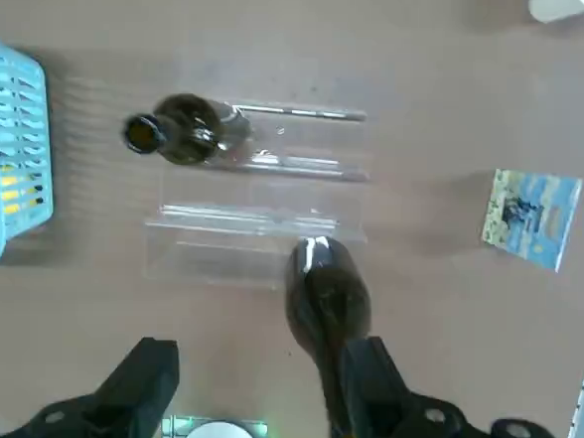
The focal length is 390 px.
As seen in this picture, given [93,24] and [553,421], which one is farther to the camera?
[553,421]

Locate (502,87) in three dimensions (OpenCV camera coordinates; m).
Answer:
(0.326, -0.203, 0.599)

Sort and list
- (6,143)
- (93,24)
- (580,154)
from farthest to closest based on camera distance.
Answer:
(580,154) → (93,24) → (6,143)

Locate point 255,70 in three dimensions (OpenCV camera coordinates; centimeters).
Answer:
(-5.6, -22.8, 58.9)

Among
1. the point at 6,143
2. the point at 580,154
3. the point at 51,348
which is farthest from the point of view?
the point at 51,348

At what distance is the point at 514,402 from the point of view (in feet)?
2.34

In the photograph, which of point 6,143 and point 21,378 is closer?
point 6,143

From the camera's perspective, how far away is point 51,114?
599 millimetres

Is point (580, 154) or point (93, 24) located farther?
point (580, 154)

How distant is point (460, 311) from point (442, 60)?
419 millimetres

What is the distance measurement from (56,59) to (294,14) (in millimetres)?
370

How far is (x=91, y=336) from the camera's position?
0.68 meters

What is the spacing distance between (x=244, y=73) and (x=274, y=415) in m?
0.61

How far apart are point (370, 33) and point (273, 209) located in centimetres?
30.7

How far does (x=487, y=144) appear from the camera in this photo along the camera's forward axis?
24.24 inches

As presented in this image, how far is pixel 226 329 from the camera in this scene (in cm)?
67.6

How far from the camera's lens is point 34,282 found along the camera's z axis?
0.65m

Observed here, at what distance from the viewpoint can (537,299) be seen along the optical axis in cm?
67.0

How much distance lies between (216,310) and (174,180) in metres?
0.23

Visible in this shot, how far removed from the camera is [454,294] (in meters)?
0.67

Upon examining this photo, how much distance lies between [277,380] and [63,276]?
42.1cm

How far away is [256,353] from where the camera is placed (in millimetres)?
686

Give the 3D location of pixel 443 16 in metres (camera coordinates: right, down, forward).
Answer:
(0.226, -0.303, 0.577)
